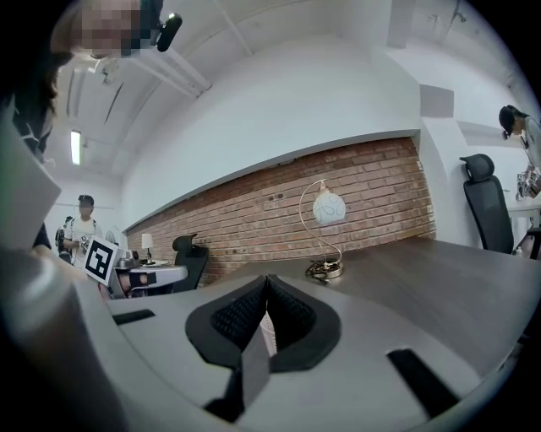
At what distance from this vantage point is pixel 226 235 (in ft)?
3.43

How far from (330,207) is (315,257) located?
0.43 m

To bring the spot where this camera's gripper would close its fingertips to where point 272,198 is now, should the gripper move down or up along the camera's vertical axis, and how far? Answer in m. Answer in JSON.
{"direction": "up", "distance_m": 0.164}

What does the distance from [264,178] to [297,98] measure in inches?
26.03

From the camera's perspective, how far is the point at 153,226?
1.62 metres

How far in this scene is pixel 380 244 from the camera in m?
0.64

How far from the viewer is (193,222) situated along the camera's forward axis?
1214 millimetres

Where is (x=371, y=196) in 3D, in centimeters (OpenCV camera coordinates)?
(63.6, -11.2, 67.2)

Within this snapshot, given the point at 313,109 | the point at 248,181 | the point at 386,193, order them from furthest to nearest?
the point at 248,181
the point at 313,109
the point at 386,193

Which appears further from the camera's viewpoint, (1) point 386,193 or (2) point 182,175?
(2) point 182,175

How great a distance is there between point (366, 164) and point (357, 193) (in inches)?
8.19

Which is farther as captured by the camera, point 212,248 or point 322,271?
point 212,248

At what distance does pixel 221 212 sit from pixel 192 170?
0.51m

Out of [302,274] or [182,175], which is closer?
[302,274]

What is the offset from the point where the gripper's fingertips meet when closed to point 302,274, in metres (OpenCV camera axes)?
(0.156, 0.229, 0.442)

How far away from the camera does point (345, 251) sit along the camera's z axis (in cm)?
70.7

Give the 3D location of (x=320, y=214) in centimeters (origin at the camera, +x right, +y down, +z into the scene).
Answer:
(19.7, 0.3, 47.6)

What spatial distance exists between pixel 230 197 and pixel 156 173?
4.496ft

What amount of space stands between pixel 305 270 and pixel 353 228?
1.345 feet

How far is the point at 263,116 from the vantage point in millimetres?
818

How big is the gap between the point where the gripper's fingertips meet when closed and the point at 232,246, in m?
0.98

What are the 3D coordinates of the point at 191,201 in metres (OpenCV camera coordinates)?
(-0.849, -0.138, 1.246)

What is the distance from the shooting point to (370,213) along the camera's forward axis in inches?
26.39

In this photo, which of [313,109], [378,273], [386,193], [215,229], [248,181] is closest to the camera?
[378,273]

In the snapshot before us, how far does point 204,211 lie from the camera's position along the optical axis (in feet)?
3.82

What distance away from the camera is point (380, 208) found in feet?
2.12

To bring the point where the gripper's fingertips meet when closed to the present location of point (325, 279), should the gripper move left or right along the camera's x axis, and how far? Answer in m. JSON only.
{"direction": "right", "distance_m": 0.212}
